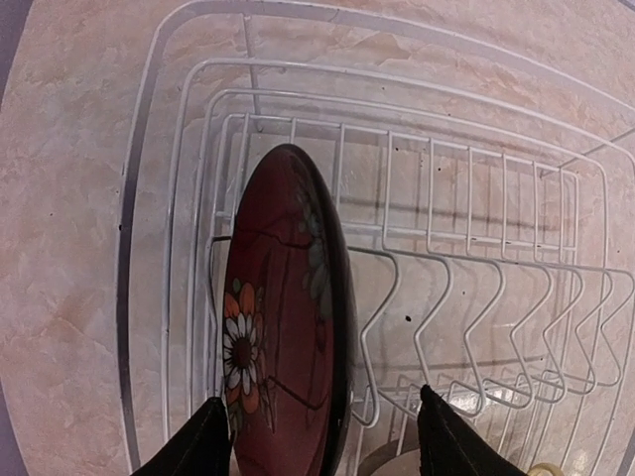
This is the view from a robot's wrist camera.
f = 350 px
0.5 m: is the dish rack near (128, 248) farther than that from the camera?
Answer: No.
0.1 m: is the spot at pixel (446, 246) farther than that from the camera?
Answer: Yes.
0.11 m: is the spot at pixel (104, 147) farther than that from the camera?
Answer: Yes.
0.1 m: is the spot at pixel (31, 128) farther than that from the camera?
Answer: Yes.
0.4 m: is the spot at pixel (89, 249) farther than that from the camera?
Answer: No.
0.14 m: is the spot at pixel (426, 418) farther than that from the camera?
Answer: No.
